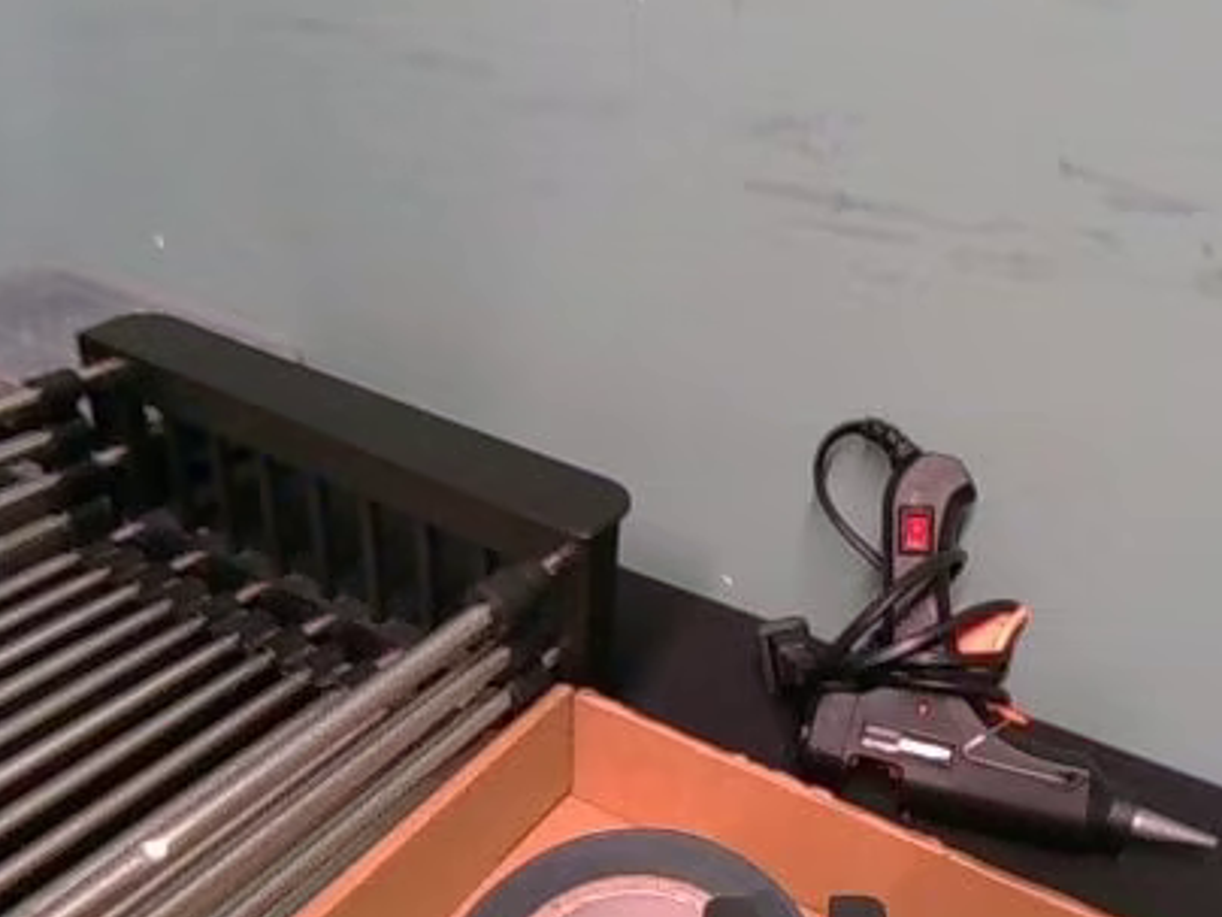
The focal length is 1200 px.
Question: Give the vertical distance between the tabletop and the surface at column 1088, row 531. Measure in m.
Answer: 0.078 metres

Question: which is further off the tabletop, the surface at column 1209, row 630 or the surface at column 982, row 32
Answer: The surface at column 982, row 32

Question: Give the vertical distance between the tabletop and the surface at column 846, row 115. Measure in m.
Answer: 0.185 metres

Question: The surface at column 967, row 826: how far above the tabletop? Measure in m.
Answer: 0.000 metres

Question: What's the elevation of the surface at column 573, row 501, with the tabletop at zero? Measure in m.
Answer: 0.088 metres

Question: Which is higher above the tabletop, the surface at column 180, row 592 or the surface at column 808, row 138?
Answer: The surface at column 808, row 138

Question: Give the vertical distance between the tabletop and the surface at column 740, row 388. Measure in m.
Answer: 0.090 metres

